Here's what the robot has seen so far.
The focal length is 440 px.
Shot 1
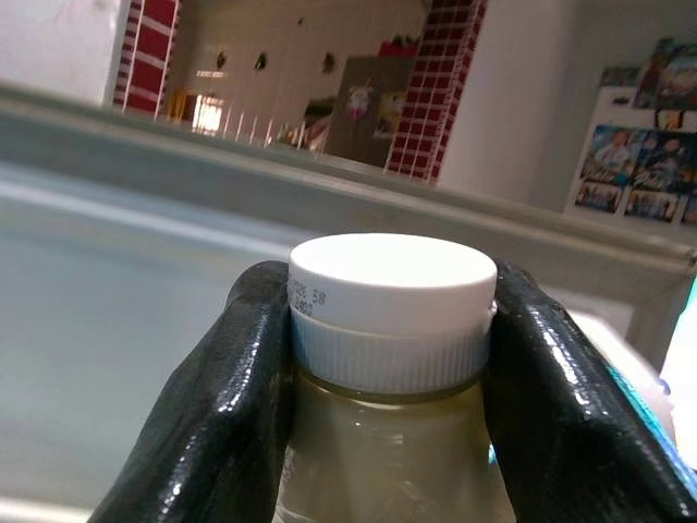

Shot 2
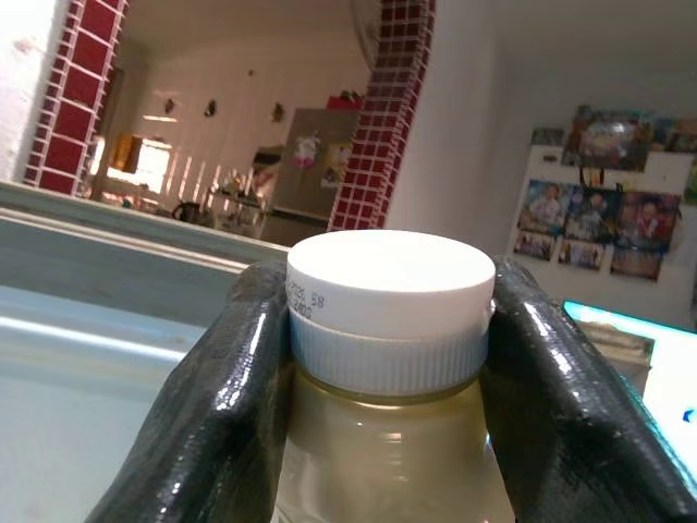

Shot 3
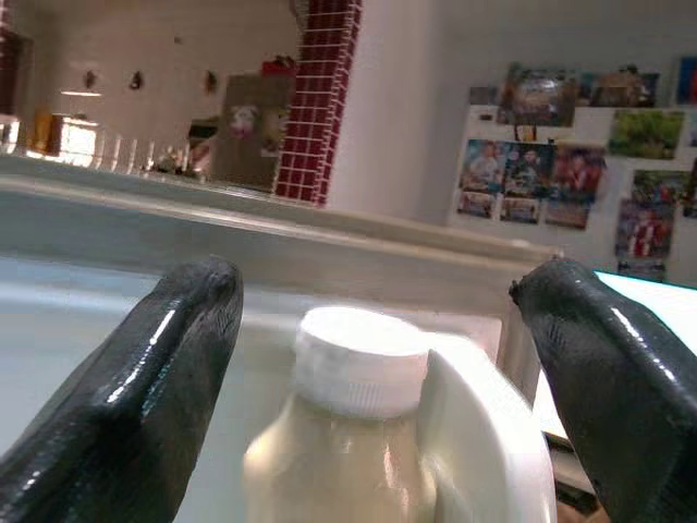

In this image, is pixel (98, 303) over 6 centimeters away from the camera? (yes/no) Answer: yes
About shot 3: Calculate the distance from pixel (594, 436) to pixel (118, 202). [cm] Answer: approximately 15.0 centimeters
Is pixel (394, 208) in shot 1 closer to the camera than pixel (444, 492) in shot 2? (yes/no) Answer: no
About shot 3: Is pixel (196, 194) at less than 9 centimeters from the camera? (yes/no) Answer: no
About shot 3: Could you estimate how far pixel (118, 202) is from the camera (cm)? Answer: approximately 15.0 centimeters
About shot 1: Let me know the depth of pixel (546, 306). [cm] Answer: approximately 7.0 centimeters
